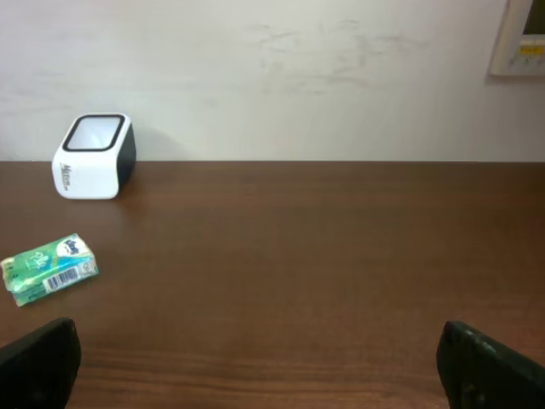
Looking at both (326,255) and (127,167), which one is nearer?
(326,255)

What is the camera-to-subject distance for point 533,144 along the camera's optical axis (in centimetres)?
61.6

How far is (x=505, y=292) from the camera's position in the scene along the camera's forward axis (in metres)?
0.36

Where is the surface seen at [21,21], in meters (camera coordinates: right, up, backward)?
(-0.371, 0.271, -0.522)

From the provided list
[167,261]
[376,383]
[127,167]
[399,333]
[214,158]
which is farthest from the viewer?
[214,158]

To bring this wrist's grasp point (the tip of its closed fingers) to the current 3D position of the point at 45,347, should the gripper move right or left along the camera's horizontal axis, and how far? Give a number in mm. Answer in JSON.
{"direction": "left", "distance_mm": 46}

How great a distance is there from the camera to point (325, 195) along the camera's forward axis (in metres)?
0.52

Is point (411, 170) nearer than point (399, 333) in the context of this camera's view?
No

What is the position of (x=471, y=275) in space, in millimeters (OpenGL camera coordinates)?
(200, -71, -378)

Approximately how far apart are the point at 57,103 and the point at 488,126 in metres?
0.70

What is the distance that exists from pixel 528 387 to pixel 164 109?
596mm

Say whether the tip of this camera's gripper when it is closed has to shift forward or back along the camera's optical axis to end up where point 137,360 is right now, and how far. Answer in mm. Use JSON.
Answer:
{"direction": "forward", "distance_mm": 187}

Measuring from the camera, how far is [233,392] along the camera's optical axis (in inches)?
10.27

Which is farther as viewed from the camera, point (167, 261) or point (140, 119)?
point (140, 119)

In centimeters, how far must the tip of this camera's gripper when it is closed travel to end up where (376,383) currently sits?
21.5

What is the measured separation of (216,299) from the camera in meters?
0.34

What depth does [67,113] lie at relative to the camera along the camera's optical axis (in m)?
0.59

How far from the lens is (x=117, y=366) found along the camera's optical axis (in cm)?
27.7

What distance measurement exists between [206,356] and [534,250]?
0.37 meters

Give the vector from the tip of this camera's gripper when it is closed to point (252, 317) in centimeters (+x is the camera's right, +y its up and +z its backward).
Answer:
(-1.3, -6.5, -22.9)

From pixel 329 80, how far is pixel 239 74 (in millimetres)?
139

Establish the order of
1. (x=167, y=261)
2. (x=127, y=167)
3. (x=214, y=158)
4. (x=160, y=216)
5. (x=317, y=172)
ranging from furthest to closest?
(x=214, y=158)
(x=317, y=172)
(x=127, y=167)
(x=160, y=216)
(x=167, y=261)

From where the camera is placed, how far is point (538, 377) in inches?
2.63

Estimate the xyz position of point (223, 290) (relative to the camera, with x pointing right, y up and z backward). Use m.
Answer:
(-0.048, -0.082, -0.352)

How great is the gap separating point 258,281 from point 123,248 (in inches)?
6.42

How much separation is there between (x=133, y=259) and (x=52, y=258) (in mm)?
78

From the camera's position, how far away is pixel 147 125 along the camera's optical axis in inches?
23.65
